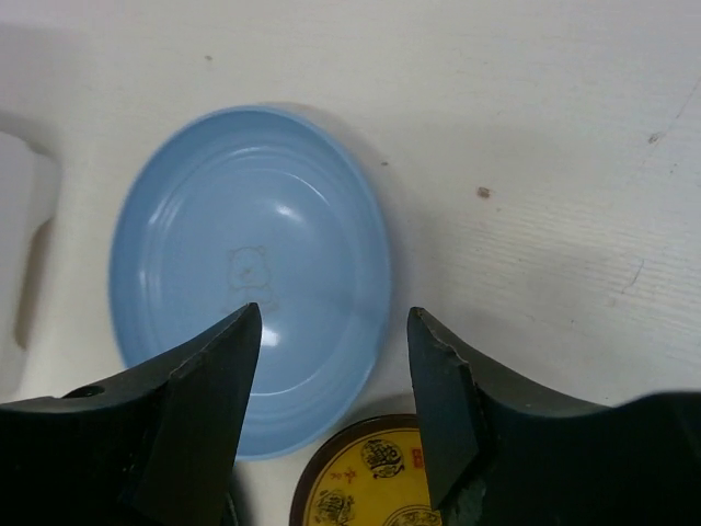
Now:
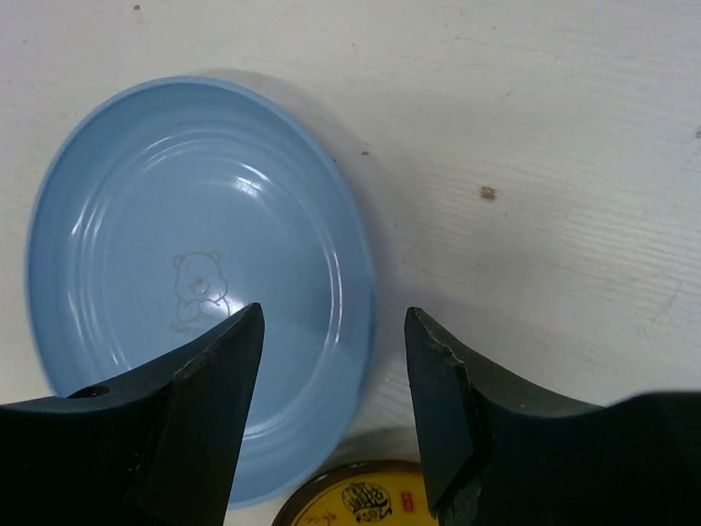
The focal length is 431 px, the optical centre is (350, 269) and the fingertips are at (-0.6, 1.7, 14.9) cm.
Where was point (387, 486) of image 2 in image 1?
[400, 443]
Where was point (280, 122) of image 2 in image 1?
[320, 140]
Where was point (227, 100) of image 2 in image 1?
[277, 123]
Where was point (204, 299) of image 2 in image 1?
[250, 286]
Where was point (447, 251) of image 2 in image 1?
[450, 240]
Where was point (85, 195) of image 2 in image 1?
[161, 202]
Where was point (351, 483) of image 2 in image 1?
[369, 440]
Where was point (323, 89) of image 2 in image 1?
[353, 114]
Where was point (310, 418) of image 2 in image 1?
[334, 381]
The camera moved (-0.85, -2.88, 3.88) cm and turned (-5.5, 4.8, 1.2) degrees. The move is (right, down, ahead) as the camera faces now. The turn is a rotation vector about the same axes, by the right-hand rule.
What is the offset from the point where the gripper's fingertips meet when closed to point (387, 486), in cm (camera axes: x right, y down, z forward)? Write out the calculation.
Match in image 1: (400, 443)
Lens distortion: small
With the camera's turn undone = (400, 443) rotated by (5.5, -4.8, -1.2) degrees = (366, 395)
Disparity in y = 395 - 486 = -91 px
Pixels from centre = 395 - 269 = 126 px
Depth = (focal length * move down - pixels from centre * move ahead) / disparity = (431 * (-2.88) - 126 * 3.88) / (-91) = (-1241.28 - 488.88) / (-91) = -1730.16 / (-91) = 19.0 cm
Right of the camera = (x - centre x) * depth / focal length = (387 - 350) * 19.0 / 431 = 1.6 cm
Down from the camera = (y - centre y) * depth / focal length = (486 - 269) * 19.0 / 431 = 9.6 cm
Offset = (right, down, depth) - fingertips = (1.6, 9.6, 19.0) - (-0.6, 1.7, 14.9) = (2.2, 7.9, 4.1) cm
Between the fingers? no
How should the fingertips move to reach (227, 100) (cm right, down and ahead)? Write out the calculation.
Match in image 1: (277, 123)
Lens distortion: small
With the camera's turn undone = (277, 123) rotated by (5.5, -4.8, -1.2) degrees = (232, 74)
Disparity in y = 74 - 100 = -26 px
Pixels from centre = 74 - 269 = -195 px
Depth = (focal length * move down - pixels from centre * move ahead) / disparity = (431 * (-2.88) - (-195) * 3.88) / (-26) = (-1241.28 - (-756.6)) / (-26) = -484.68 / (-26) = 18.6 cm
Right of the camera = (x - centre x) * depth / focal length = (227 - 350) * 18.6 / 431 = -5.3 cm
Down from the camera = (y - centre y) * depth / focal length = (100 - 269) * 18.6 / 431 = -7.3 cm
Offset = (right, down, depth) - fingertips = (-5.3, -7.3, 18.6) - (-0.6, 1.7, 14.9) = (-4.7, -9.0, 3.7) cm
Between the fingers? no
